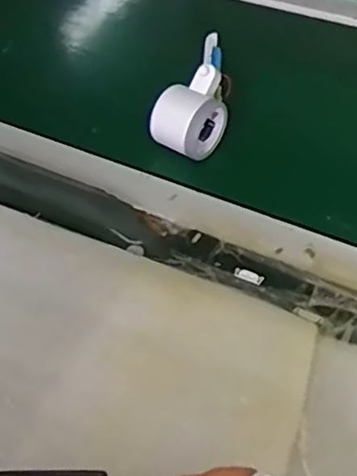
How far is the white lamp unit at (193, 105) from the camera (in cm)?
61.0
